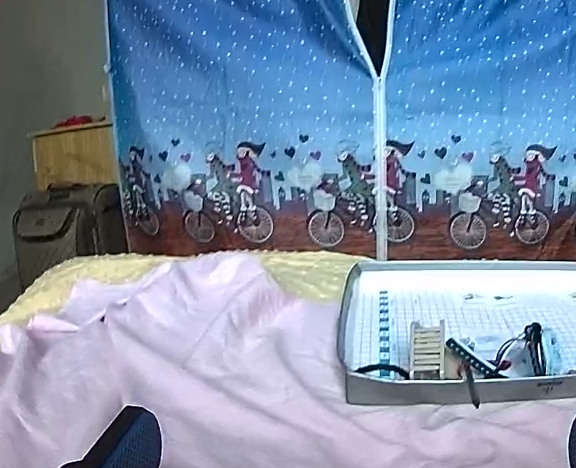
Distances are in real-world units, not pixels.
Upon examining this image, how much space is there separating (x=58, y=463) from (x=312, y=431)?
19.6cm

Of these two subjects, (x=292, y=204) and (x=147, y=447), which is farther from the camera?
(x=292, y=204)

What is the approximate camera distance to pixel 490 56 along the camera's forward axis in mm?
1063

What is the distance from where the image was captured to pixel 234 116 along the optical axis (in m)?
1.239

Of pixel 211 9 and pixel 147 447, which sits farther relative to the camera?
pixel 211 9

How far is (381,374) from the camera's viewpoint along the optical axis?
44.2cm

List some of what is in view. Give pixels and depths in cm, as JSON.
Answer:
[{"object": "bedspread", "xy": [279, 450], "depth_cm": 32.9}, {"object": "fabric wardrobe", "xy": [374, 55], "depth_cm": 114.9}, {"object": "tray", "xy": [513, 389], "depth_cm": 36.8}]

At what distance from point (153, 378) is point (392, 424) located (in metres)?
0.203

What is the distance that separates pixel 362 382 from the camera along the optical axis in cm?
39.2

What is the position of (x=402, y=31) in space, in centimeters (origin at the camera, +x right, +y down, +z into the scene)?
(27.1, -51.4, 112.5)

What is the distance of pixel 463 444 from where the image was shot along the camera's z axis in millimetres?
326

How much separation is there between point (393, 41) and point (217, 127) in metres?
0.503

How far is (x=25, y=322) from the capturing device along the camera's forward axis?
1.862 feet

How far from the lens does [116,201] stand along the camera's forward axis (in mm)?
1469

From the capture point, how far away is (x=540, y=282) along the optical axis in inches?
22.65

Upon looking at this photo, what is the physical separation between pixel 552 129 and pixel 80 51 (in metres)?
2.397

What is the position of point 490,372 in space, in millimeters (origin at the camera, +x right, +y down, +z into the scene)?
(172, 118, 378)

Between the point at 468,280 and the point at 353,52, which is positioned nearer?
the point at 468,280
